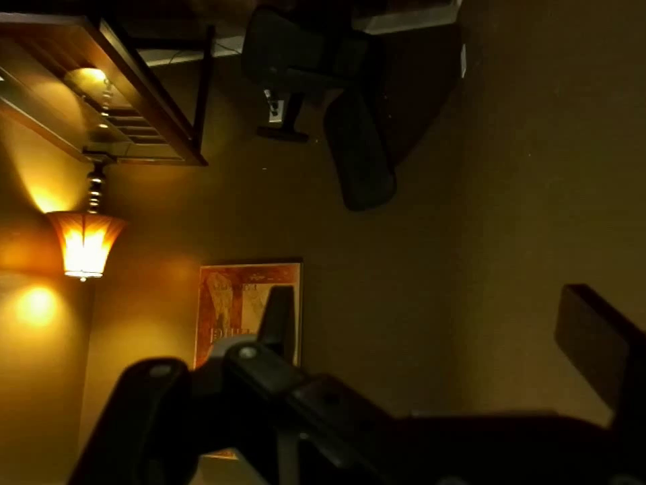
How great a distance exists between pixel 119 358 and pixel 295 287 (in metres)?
1.001

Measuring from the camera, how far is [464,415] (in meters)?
1.762

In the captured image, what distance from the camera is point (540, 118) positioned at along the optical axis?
1.107 metres

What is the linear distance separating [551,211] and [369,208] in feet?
3.481

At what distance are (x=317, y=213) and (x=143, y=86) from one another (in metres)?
0.927

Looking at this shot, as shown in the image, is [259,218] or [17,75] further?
[259,218]

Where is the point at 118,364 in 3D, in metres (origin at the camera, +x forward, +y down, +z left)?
(2.516, 0.614, 1.032)

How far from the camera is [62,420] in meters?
2.374

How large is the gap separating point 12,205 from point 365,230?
1.467m

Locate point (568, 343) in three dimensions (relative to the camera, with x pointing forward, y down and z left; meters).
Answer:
(0.151, 0.031, -0.076)

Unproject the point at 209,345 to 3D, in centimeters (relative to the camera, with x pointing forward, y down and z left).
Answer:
(236.6, 49.4, 54.0)

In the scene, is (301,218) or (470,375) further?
(301,218)

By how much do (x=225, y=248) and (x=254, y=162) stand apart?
0.449 meters

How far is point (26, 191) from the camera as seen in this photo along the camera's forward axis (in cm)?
212.0

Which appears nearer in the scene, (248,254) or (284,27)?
(284,27)

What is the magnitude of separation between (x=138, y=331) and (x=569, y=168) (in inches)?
86.23

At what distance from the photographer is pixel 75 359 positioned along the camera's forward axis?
246.6 cm

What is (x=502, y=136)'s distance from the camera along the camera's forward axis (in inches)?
56.22

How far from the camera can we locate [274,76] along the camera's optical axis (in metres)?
1.897

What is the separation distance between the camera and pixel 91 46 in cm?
148.1

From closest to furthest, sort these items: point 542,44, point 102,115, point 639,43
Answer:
point 639,43, point 542,44, point 102,115

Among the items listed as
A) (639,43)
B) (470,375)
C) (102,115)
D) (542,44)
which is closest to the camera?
(639,43)

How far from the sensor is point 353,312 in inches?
85.63
